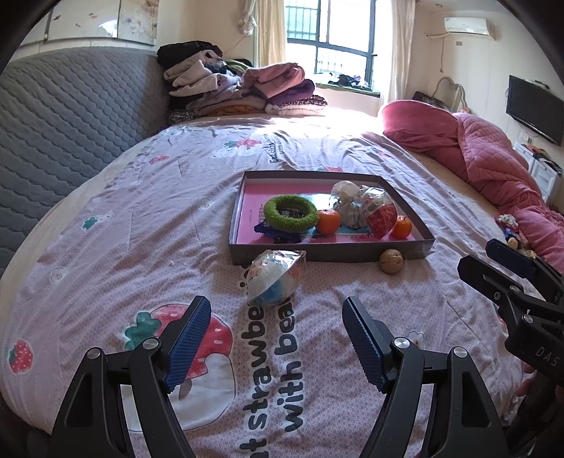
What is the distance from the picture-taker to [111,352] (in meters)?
0.15

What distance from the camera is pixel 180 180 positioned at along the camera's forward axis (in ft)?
1.43

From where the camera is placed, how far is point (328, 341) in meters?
0.19

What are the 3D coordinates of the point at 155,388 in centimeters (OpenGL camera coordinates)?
(-3.9, -4.6, -4.9)

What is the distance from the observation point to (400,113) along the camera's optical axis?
72.2 centimetres

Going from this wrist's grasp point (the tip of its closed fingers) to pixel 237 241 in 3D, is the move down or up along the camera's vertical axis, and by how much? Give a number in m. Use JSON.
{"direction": "up", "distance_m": 0.034}

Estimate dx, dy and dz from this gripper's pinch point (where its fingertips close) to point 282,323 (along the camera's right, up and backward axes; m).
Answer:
(0.004, -0.045, -0.071)

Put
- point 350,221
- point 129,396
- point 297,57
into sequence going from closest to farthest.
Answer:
point 129,396 < point 350,221 < point 297,57

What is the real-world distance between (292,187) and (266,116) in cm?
86.6

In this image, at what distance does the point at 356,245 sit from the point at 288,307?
11.4 centimetres

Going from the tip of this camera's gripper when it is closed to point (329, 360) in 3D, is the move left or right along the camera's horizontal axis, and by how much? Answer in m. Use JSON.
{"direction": "right", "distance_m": 0.048}

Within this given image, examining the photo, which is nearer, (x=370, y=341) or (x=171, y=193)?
(x=370, y=341)

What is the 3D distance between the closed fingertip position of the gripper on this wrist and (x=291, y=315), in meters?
0.09

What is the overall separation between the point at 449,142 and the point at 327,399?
978 millimetres

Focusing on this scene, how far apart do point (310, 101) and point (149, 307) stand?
1.33 metres

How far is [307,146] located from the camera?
0.62 metres

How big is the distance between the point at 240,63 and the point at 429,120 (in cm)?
158.5

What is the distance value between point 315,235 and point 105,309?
0.30 m

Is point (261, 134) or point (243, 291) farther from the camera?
point (261, 134)

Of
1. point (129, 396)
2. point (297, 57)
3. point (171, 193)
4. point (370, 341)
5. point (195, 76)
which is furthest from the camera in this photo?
point (297, 57)

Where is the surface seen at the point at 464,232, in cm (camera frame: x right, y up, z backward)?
(39.2, 1.9, -33.4)

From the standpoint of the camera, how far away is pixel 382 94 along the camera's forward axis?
2.19 metres

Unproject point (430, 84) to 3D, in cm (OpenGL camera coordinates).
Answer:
(226.0, 232.9, -197.3)

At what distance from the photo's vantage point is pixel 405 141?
0.74 metres

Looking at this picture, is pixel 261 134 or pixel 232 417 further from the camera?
pixel 261 134

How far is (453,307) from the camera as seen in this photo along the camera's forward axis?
0.21m

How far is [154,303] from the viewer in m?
0.21
